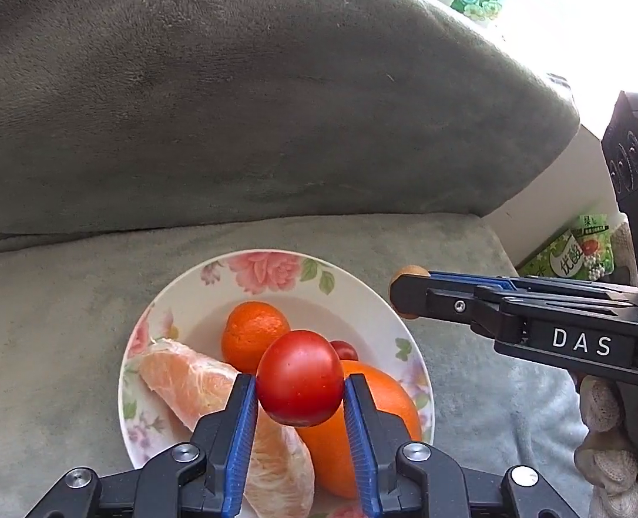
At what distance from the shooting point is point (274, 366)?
0.337ft

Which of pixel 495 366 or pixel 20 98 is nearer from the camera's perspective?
pixel 20 98

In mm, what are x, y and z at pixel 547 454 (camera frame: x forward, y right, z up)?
(240, 210, -169)

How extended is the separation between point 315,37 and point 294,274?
0.139m

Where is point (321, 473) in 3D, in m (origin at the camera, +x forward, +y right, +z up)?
(0.142, 0.002, -0.096)

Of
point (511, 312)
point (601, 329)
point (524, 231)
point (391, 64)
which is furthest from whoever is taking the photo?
point (524, 231)

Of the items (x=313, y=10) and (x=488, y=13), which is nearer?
(x=313, y=10)

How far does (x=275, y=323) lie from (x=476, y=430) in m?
0.182

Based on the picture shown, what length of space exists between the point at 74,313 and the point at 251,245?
12.9 cm

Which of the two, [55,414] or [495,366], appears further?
[495,366]

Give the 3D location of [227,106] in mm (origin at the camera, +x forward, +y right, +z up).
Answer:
(175, -47, 82)

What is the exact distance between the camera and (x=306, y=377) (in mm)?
101

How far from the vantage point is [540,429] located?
0.255 m

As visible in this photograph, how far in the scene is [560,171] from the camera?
40.4cm

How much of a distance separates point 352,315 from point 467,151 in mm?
180

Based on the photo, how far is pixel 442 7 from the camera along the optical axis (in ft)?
0.582

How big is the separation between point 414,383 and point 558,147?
0.300 meters

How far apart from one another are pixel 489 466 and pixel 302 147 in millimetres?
268

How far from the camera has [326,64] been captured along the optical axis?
0.177m

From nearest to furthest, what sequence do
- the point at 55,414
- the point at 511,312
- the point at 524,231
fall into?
the point at 511,312 → the point at 55,414 → the point at 524,231

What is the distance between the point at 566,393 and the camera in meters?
0.295

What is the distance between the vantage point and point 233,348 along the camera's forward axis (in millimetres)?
172

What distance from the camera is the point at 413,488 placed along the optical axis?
0.198ft
